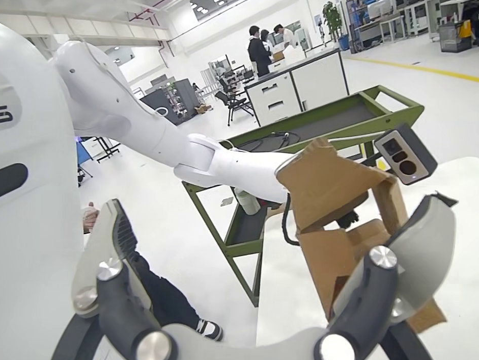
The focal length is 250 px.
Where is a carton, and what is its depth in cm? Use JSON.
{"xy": [326, 185], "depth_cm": 16.3}
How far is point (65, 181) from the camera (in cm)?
25.8
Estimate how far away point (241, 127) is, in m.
3.542
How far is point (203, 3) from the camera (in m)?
5.663
